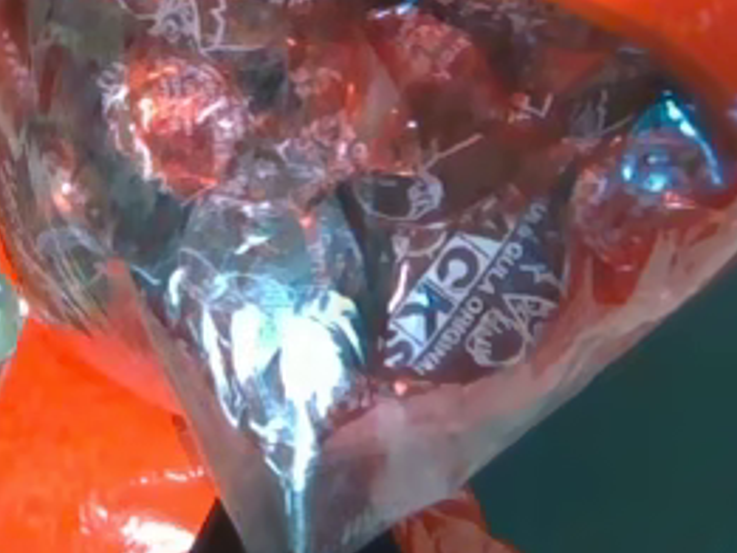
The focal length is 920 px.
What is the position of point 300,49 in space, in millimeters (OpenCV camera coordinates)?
(-6, -19, 77)

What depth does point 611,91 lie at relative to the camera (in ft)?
0.247

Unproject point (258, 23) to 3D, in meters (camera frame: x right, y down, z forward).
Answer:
(-0.010, -0.022, 0.077)

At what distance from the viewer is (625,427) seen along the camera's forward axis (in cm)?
30.4

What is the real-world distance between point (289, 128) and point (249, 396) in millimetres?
23

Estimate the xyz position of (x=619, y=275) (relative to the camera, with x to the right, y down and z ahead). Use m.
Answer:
(0.021, 0.000, 0.081)

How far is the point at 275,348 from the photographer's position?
3.08 inches

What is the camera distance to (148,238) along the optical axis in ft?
0.271

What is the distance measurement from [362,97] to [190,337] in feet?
0.085

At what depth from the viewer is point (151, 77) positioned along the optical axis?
8.1 centimetres

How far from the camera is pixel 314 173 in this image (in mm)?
78

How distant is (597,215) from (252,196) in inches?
1.15

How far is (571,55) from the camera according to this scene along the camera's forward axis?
0.243 feet

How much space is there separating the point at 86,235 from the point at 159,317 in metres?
0.012

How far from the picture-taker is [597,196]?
7.9cm

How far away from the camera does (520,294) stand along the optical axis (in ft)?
0.262

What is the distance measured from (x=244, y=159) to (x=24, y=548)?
6.3cm
